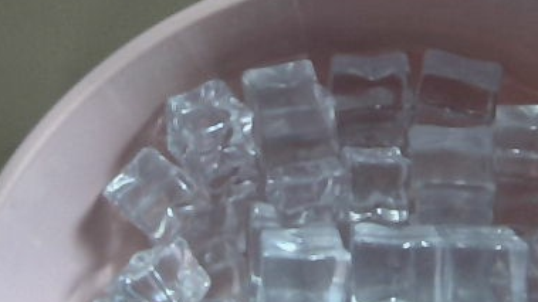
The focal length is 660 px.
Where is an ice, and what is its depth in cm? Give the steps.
Pixel: (369, 84)
Edges: (369, 56), (372, 147)
Apparent size = √((372 − 369)² + (147 − 56)²) = 91 px
Actual size ≈ 2.6 cm
Distance from the camera = focal length × actual size / apparent size = 660 × 2.6 / 91 = 18.9 cm
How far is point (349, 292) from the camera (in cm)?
17.4
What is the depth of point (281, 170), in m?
0.183
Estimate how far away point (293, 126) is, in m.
0.185
